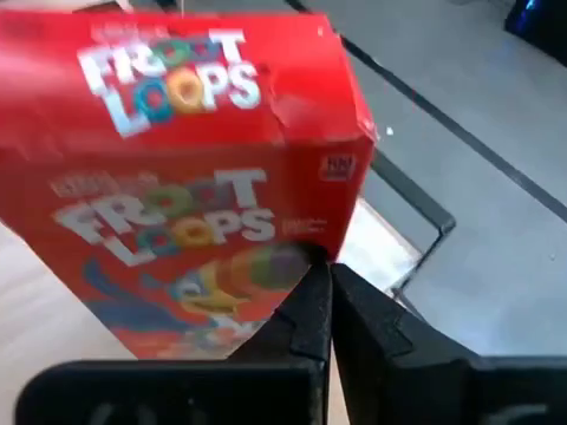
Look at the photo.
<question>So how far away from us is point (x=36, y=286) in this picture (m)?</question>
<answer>0.17</answer>
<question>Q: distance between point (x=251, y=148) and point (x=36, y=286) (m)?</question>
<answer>0.16</answer>
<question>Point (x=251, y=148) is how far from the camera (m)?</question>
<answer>0.07</answer>
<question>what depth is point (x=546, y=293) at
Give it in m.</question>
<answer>1.32</answer>
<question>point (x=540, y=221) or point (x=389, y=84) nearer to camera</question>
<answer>point (x=540, y=221)</answer>
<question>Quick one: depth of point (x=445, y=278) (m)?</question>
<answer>1.34</answer>
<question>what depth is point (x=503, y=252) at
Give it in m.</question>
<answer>1.41</answer>
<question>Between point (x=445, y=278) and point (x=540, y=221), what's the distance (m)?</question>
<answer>0.53</answer>
